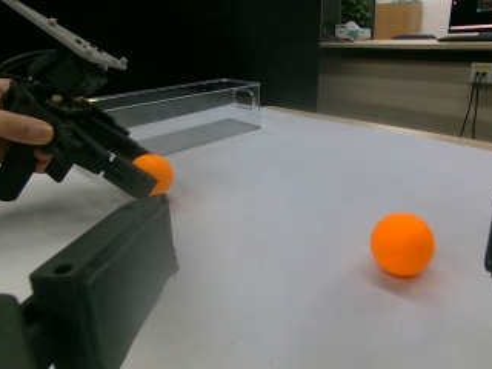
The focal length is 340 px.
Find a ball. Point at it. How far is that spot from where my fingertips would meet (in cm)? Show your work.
Where the fingertips would meet: pixel (324, 203), depth ~ 11.2 cm
Ball: pixel (402, 245), depth ~ 19.6 cm
Ahead = object depth - fingertip depth = 19.6 - 11.2 = 8.4 cm
Right of the fingertips ~ 5.3 cm
Down from the fingertips ~ 2.9 cm
Straight-line distance = sqrt(ahead**2 + right**2 + down**2) = sqrt(8.4**2 + 5.3**2 + 2.9**2) = 10.3 cm
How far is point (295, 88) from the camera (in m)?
1.223
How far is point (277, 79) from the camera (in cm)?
116.0
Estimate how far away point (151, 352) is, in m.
0.172
